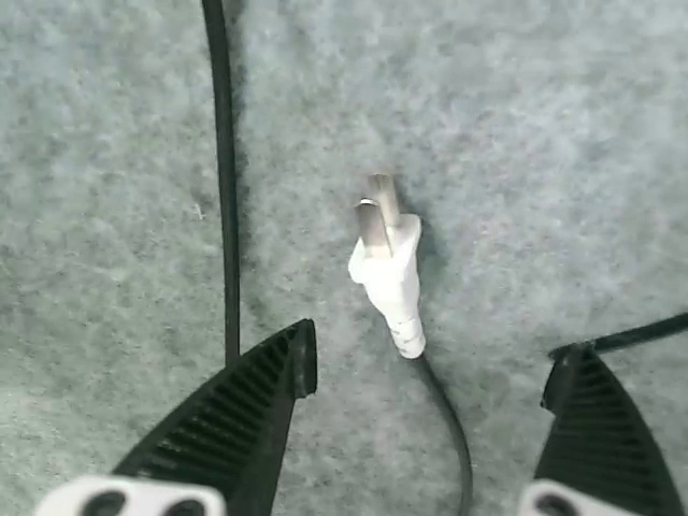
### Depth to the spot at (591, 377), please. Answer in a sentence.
The photo places the spot at (591, 377) at a depth of 107 millimeters.

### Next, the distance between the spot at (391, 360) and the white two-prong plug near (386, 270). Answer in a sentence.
The white two-prong plug near (386, 270) lies at a distance from the spot at (391, 360) of about 40 millimeters.

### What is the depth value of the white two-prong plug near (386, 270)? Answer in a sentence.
The white two-prong plug near (386, 270) sits 124 millimeters from the camera.

